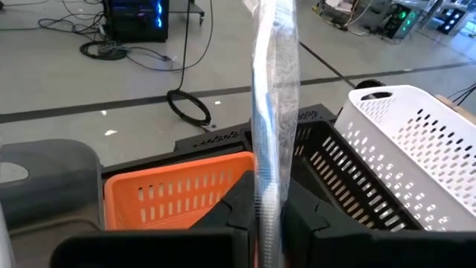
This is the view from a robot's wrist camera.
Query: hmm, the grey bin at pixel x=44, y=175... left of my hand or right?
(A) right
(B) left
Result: (B) left
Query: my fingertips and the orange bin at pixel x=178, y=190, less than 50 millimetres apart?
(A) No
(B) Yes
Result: (A) No
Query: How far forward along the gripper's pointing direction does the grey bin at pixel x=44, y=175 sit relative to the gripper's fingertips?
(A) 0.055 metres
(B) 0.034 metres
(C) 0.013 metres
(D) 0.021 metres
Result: (B) 0.034 metres
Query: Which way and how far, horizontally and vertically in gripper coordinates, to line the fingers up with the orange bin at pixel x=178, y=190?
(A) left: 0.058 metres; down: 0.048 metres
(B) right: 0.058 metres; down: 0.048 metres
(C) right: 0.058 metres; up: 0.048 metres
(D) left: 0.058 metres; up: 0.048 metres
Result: (A) left: 0.058 metres; down: 0.048 metres
